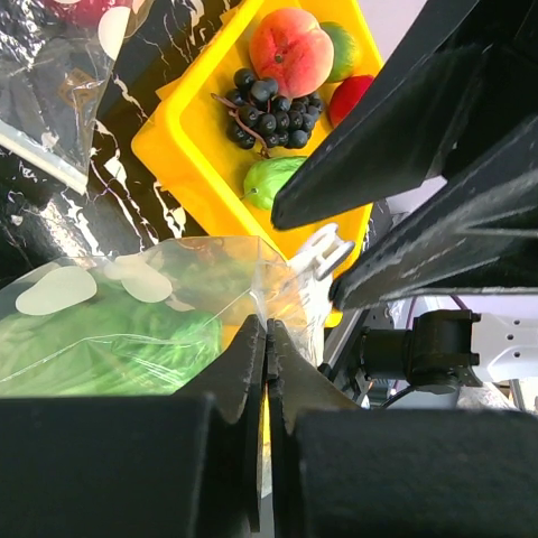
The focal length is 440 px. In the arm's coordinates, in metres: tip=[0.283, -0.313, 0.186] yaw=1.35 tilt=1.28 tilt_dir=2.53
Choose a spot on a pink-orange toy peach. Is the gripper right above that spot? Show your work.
Pink-orange toy peach: pixel (291, 49)
Going straight down, the gripper lands at: (32, 344)
Gap right in the picture ≈ 0.166 m
Gap up in the picture ≈ 0.279 m
Picture right, in the arm's axes = (cos(yaw), sin(yaw)) = (cos(1.35), sin(1.35)) = (0.219, 0.976)
Picture up, in the arm's axes = (-sin(yaw), cos(yaw)) = (-0.976, 0.219)
Move = gap right × picture right + gap up × picture up = 0.166 × (0.219, 0.976) + 0.279 × (-0.976, 0.219) = (-0.236, 0.223) m
Target = tip + move = (0.283, -0.313) + (-0.236, 0.223) = (0.047, -0.090) m
Length of the move = √((-0.236)² + 0.223²) = 0.325 m
Lined up (within 0.02 m)? 0.325 ≥ 0.02, so no
